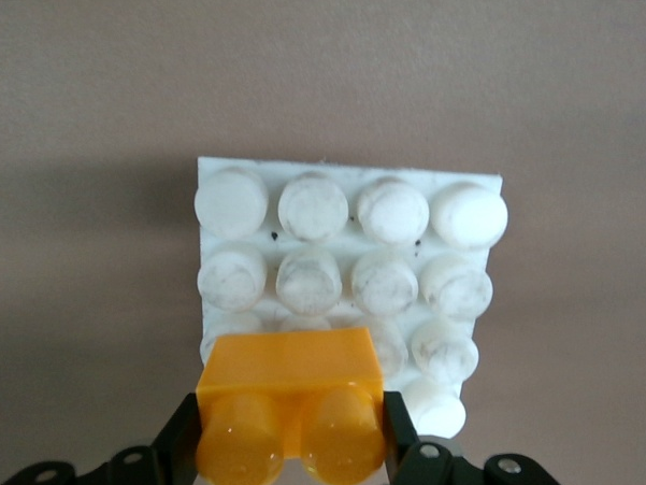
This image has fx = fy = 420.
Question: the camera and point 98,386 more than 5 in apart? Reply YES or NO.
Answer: YES

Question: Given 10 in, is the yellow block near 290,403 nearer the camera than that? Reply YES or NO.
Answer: YES

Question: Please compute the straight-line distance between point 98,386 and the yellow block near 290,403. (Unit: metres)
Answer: ~0.119 m

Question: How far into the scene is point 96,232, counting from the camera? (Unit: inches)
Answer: Looks like 7.0 in.

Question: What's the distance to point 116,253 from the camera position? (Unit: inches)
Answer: Close to 7.1 in.

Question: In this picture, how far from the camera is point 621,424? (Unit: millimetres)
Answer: Roughly 219 mm from the viewpoint.

